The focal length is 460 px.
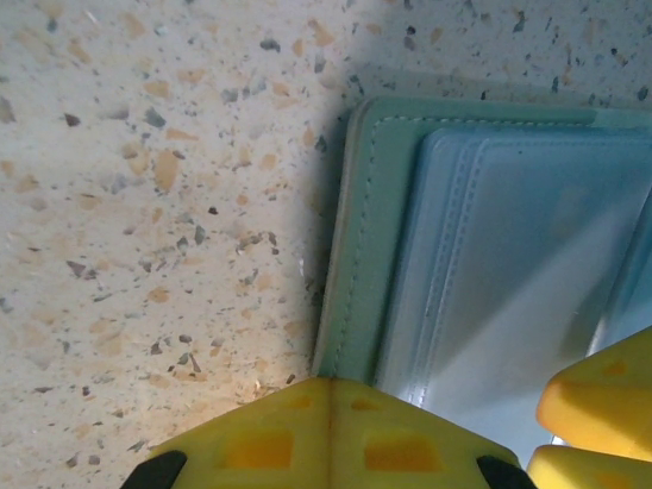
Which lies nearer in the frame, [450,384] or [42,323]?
[42,323]

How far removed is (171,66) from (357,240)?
1.52 inches

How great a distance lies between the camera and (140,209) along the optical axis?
6.6 cm

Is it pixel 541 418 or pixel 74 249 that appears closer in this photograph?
pixel 74 249

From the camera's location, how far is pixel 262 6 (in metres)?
0.063

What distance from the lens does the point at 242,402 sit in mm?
88

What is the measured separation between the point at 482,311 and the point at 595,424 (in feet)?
0.125

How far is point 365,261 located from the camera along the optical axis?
0.263 ft

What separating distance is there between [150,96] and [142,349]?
0.129 feet

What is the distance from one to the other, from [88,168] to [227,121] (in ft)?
0.065

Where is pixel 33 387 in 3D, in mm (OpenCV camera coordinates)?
(-44, 21, 69)

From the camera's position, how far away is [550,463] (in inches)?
3.44

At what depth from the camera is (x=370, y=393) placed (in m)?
0.083

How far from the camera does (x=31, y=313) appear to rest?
0.212 feet

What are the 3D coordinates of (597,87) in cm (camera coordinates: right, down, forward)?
(5.9, -3.4, 9.9)

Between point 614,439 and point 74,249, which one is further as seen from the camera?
point 614,439

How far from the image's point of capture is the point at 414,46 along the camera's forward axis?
0.248 ft

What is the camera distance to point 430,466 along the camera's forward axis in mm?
67

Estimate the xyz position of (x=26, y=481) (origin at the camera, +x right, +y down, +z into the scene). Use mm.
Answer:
(-48, 38, 74)

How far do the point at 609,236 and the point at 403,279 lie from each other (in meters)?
0.059

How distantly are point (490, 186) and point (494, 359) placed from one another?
0.043 m
